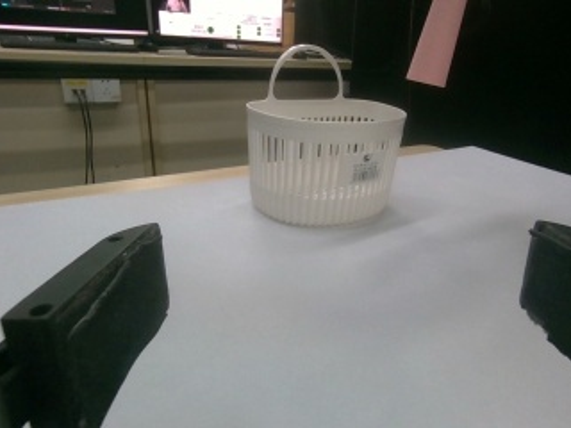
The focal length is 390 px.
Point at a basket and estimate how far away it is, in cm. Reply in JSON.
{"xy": [322, 141], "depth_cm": 32.1}
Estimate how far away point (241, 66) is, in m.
1.470
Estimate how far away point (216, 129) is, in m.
1.577
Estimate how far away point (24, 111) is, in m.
1.194
